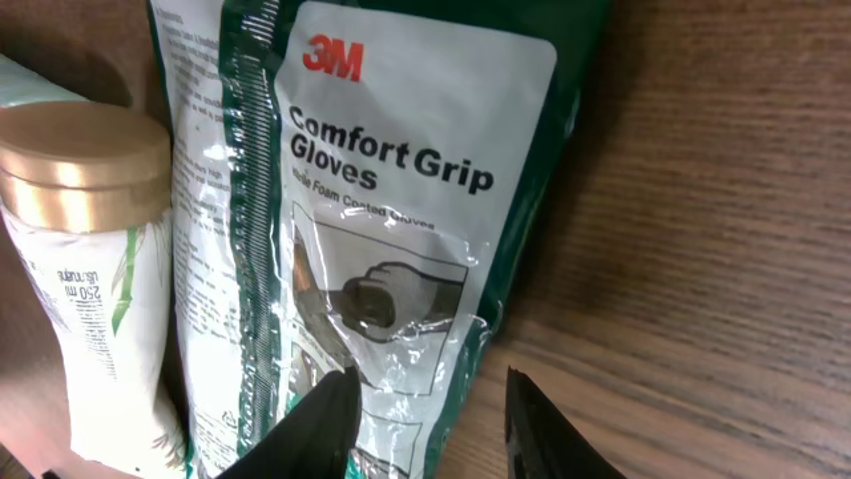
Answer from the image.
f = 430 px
Across and up/down, how far is the packet located at (364, 168) from where the TCP is pointing? Left 0.012m, up 0.046m
is the gripper right of the gold cap
Write 1 for yes and 0 for no. 1
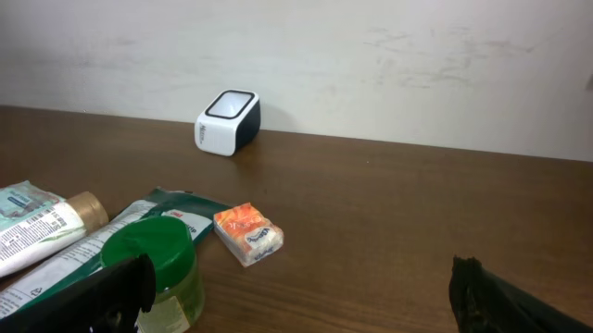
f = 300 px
is the gripper right of the gold cap
Write 1 for yes and 0 for no. 1
